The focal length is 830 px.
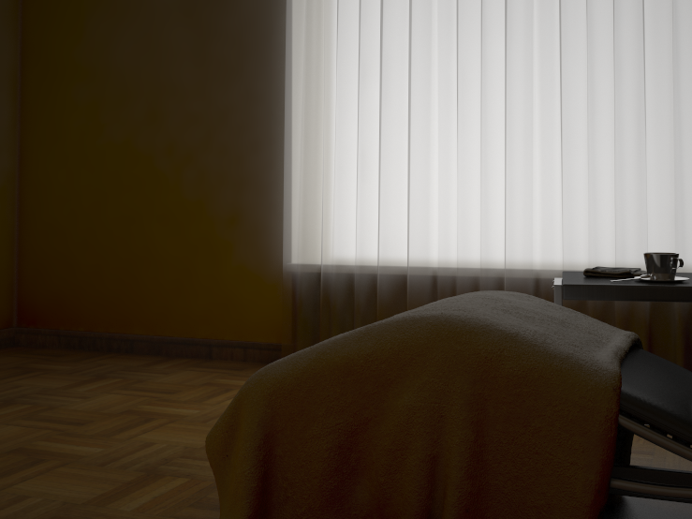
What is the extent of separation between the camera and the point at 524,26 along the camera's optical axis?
11.0 feet

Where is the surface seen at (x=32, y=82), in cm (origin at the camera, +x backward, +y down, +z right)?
(-453, -97, -172)

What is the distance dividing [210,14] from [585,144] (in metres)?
1.97

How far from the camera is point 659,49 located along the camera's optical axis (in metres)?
3.18

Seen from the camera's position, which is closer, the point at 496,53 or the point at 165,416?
the point at 165,416

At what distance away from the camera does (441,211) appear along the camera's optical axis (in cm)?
355

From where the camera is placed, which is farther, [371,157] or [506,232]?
[371,157]

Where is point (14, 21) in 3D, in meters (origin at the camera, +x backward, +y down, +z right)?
(-4.52, -1.31, -1.82)

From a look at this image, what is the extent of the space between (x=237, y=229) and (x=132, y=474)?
185 cm

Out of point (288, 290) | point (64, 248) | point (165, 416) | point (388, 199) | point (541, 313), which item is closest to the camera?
point (541, 313)

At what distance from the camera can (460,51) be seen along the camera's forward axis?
3.47 metres

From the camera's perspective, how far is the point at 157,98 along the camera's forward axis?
166 inches

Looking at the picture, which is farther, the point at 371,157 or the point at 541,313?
the point at 371,157

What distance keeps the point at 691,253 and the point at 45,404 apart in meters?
2.53

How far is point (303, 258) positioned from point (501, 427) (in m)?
2.27

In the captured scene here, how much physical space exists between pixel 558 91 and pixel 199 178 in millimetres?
1814

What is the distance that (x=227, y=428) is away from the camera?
1874 mm

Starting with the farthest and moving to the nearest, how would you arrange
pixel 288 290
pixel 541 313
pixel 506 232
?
pixel 288 290 > pixel 506 232 > pixel 541 313

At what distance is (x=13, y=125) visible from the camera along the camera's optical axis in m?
4.56

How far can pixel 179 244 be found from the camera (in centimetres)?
420

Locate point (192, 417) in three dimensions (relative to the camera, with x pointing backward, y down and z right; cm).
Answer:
(-299, 55, -54)

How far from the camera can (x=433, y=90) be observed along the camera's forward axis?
357 cm

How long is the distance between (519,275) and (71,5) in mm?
2801
